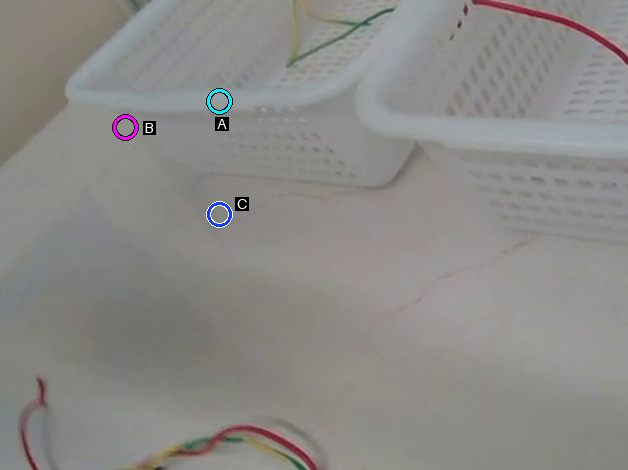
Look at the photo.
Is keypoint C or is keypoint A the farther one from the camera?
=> keypoint C
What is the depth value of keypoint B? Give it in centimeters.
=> around 65.5 centimetres
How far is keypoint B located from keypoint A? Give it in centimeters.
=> around 32.9 centimetres
